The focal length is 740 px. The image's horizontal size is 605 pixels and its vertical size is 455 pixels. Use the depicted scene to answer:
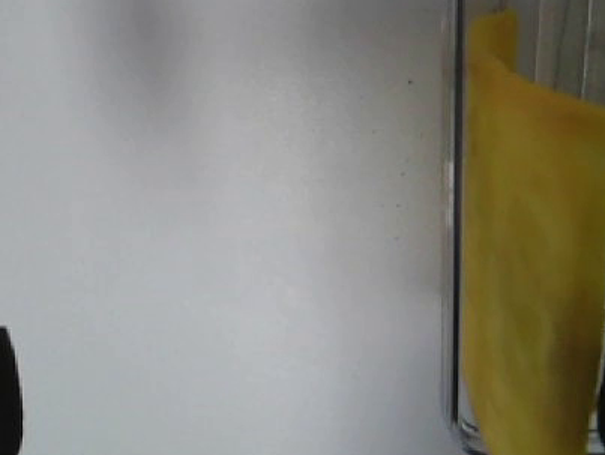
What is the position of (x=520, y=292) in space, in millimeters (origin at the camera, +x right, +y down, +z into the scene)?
(37, 11, 126)

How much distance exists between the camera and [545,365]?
0.123 metres

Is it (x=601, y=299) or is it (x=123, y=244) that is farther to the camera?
(x=123, y=244)

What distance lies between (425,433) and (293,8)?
0.136 meters

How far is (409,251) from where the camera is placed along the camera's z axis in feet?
0.676

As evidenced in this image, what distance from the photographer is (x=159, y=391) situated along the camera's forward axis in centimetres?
23.4

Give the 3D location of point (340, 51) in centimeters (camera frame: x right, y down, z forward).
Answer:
(0.9, -4.4, 18.2)

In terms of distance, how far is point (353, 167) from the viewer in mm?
196

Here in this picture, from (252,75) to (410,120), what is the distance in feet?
0.138

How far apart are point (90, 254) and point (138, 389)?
1.90 inches

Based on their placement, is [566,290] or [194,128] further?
[194,128]

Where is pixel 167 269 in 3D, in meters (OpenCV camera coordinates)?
(-0.039, 0.012, 0.214)

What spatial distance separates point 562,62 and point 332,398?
11.9 cm

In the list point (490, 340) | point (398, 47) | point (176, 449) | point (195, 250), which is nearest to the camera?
point (490, 340)

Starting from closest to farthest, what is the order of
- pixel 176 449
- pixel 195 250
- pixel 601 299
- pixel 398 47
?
pixel 601 299, pixel 398 47, pixel 195 250, pixel 176 449

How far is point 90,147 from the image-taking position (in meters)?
0.198

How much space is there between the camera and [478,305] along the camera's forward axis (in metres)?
0.148

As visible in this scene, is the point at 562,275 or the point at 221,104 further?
the point at 221,104

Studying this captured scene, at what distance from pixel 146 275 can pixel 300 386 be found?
5.8cm

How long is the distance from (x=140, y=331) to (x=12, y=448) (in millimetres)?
104

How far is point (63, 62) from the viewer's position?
18.8cm

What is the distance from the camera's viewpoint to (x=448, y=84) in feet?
0.603

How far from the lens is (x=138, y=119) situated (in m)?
0.194
